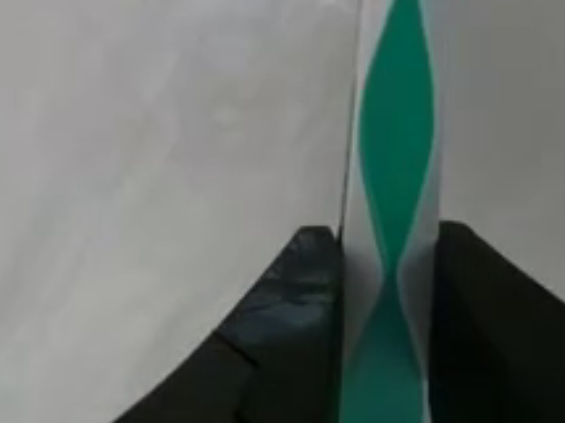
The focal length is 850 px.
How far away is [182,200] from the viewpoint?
17.5cm

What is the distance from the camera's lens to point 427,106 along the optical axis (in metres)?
0.091

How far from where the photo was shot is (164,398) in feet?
0.218

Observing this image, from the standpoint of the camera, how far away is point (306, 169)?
0.170m

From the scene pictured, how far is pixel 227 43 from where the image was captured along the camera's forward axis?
0.164 m

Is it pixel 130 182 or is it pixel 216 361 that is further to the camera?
pixel 130 182

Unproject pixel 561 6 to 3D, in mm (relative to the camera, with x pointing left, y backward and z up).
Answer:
(-51, -153, 38)

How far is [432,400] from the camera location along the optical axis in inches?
3.73

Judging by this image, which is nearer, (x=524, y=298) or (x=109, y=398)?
(x=524, y=298)

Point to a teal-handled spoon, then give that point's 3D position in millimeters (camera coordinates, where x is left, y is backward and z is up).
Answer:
(390, 43), at (-12, -91, 18)

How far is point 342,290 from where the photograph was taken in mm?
90

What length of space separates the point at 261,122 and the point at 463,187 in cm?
4.2

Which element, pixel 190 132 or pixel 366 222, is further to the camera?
pixel 190 132

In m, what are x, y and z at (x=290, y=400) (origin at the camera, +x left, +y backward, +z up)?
(-0.001, -0.066, -0.014)

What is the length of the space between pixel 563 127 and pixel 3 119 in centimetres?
11.2

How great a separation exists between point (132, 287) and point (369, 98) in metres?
0.103

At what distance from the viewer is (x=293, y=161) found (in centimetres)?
16.9
